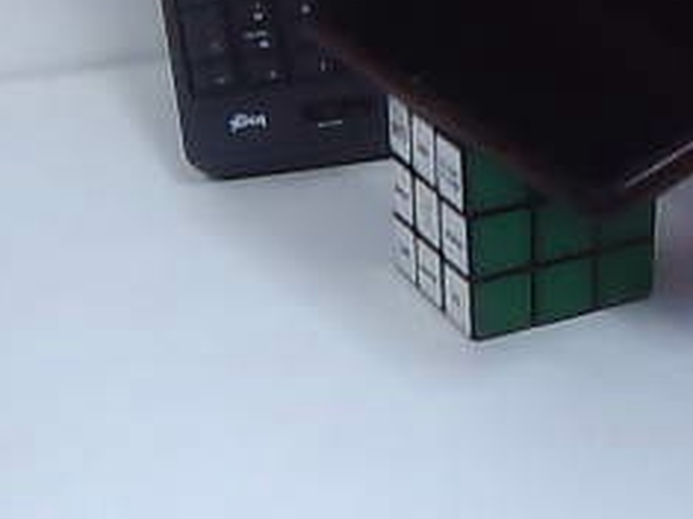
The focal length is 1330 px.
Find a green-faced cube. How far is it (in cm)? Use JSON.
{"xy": [511, 260], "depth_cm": 36.5}
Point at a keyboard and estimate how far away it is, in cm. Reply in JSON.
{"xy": [266, 101], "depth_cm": 50.1}
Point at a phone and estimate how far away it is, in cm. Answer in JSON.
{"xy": [570, 69], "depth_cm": 34.4}
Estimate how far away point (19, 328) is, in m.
0.411
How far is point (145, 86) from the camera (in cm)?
60.0
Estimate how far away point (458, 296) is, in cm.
37.3
